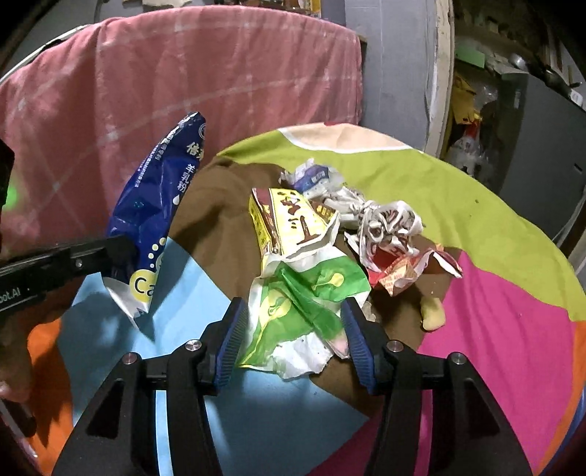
Compute the depth of the point at (237, 97) in camera coordinates. In inches, please. A rough figure will do.
Roughly 10 in.
Please report the distance between the lens and the point at (482, 256). In inches, please. A rough figure will do.
6 in from the camera.
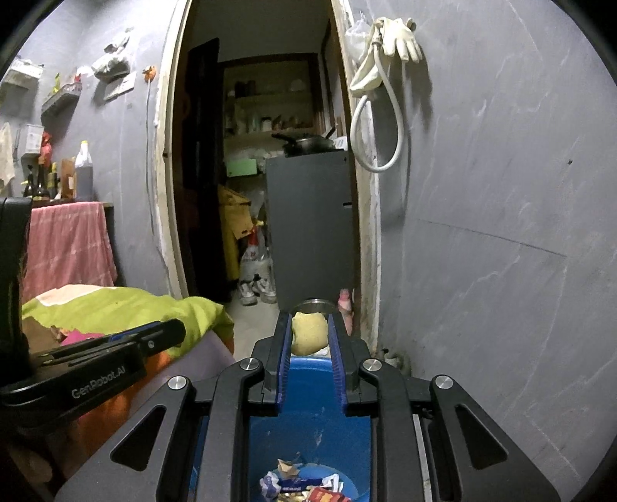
Compute the depth of the point at (323, 244) in camera coordinates. In inches, please. A rough figure will do.
Roughly 46 in.
Please report the distance between the lens and the point at (199, 144). In inches, please. A rough figure will do.
53 in from the camera.
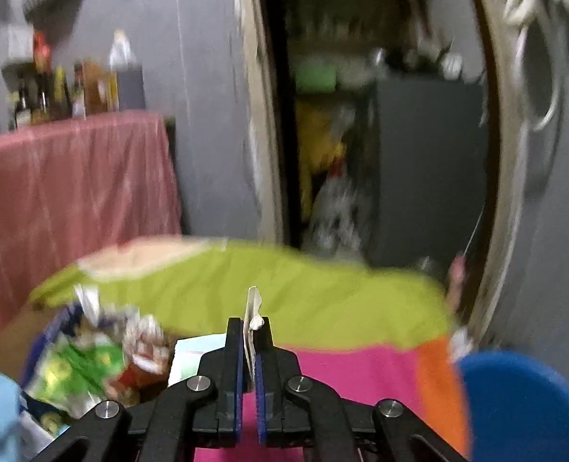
Compute the depth of the point at (33, 128) in camera coordinates. In inches, please. A rough figure will do.
Roughly 12 in.
Please report the distance between the lens and the point at (410, 404). In inches, please. A rough figure will do.
6 in from the camera.
